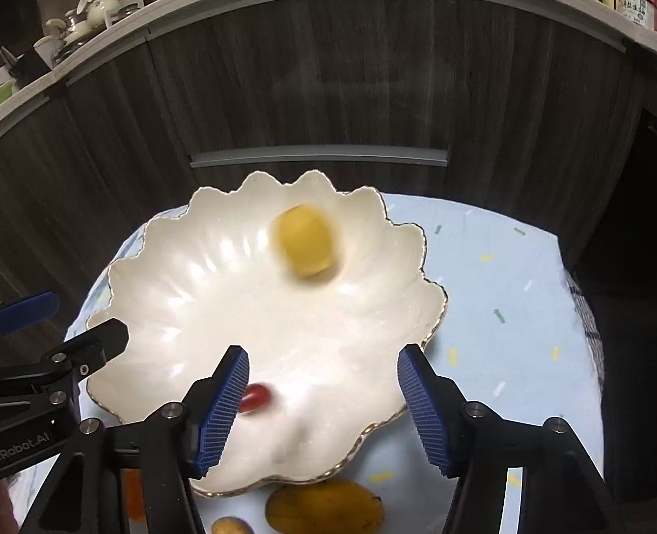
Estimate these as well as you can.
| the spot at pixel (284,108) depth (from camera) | 52.4 cm |
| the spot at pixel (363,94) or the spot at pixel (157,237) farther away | the spot at pixel (363,94) |
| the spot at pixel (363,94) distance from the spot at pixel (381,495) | 56.5 cm |
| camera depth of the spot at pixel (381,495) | 15.9 cm |
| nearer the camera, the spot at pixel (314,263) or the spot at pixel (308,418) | the spot at pixel (308,418) |
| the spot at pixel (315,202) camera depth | 28.9 cm |
